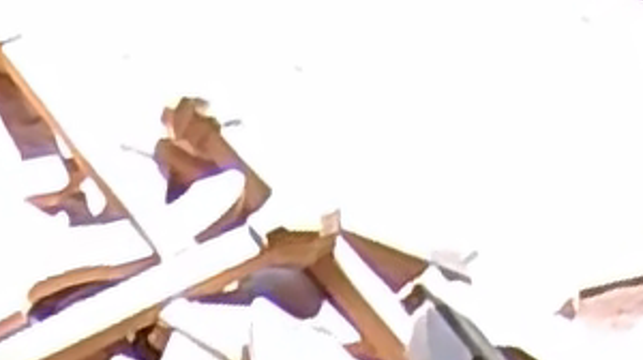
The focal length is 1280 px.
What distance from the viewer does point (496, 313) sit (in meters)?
0.809

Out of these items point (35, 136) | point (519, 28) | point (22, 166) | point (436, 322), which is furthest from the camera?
point (519, 28)

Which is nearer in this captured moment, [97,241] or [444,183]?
[97,241]

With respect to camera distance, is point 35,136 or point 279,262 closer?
point 279,262

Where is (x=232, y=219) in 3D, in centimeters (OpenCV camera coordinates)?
(-6.3, 2.8, 90.1)

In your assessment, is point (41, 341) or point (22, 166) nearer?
point (41, 341)

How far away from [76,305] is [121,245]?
0.207 feet

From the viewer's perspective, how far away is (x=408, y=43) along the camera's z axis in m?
1.367

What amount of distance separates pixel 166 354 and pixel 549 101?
2.296 feet

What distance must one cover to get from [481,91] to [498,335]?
2.113 ft

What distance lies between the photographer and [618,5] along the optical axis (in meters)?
1.313

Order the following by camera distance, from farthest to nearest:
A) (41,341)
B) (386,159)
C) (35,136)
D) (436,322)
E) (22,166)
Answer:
(386,159) → (35,136) → (22,166) → (41,341) → (436,322)

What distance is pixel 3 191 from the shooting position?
95.6 cm

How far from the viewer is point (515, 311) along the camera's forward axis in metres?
0.845

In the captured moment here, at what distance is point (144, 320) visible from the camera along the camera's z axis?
0.834 m

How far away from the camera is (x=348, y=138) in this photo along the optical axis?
151.3 centimetres

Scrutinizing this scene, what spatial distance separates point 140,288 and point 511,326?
24.3 centimetres

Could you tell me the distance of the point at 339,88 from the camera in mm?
1448

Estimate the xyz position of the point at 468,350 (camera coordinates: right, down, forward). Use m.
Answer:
(0.083, 0.097, 0.736)

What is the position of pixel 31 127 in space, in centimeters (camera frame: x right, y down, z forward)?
(-24.7, -4.4, 107.9)

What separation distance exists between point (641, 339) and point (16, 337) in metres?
0.441

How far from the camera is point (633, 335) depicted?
3.069 ft

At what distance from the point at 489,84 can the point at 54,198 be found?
0.580 m
